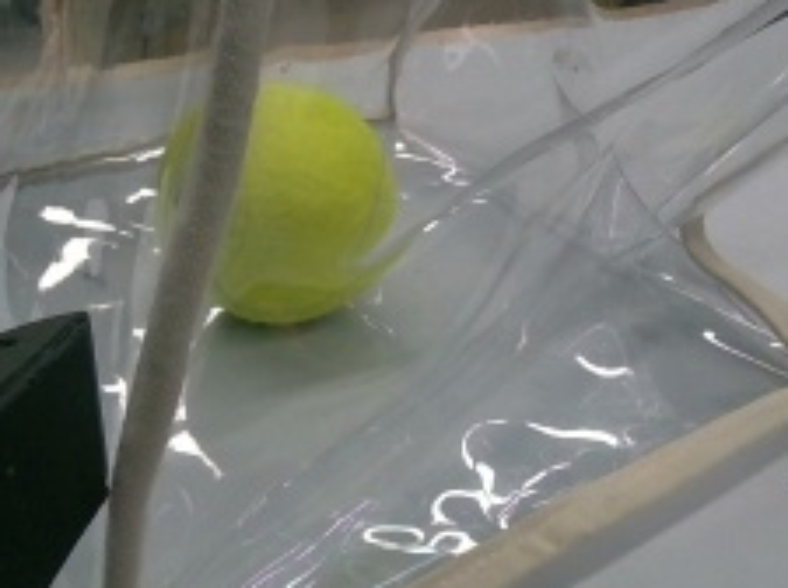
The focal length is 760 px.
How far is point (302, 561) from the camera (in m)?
0.17
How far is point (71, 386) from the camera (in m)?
0.09
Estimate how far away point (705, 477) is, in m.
0.18
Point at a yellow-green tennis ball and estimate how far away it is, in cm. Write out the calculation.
Location: (320, 201)
Edge pixels: (285, 322), (339, 101)
Apparent size = √((339 − 285)² + (322 − 101)²) = 228 px
True size ≈ 6.4 cm
Distance = focal length × true size ÷ apparent size = 760 × 6.4 ÷ 228 = 21.3 cm
